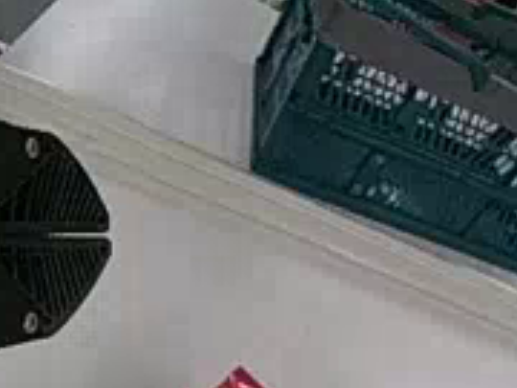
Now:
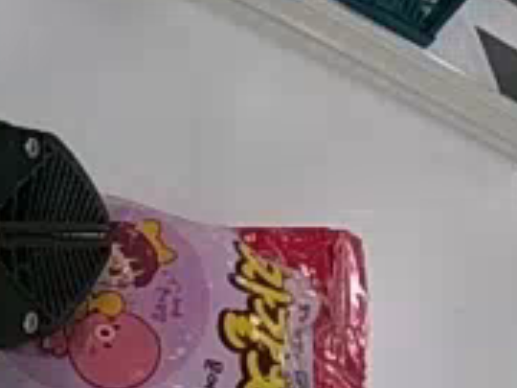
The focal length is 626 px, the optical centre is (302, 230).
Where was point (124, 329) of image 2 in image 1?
out of view
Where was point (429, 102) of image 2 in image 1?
out of view
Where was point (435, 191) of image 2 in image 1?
out of view
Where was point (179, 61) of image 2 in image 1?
[295, 337]
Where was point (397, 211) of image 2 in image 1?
out of view
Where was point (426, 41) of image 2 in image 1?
out of view
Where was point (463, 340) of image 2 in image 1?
out of view
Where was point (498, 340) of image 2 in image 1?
out of view
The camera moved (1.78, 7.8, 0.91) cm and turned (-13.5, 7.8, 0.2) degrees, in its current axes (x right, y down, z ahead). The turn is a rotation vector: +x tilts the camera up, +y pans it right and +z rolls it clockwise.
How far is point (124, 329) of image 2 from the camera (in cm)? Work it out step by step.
In image 1: out of view, so can't triangulate
Depth by eye ≈ 18.6 cm
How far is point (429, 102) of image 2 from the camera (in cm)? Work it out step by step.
In image 1: out of view, so can't triangulate
Depth by eye ≈ 52.6 cm
